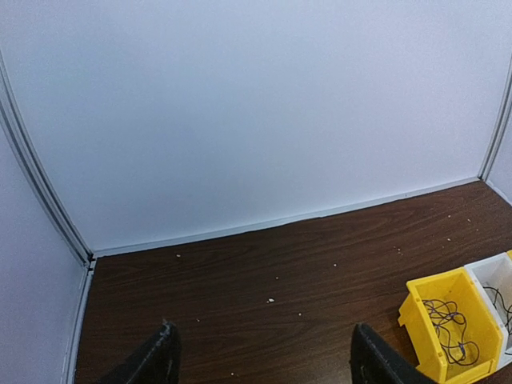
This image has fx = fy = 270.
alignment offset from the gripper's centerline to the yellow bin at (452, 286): 31.5 cm right, then 19.3 cm down
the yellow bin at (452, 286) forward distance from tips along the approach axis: 20.9 cm
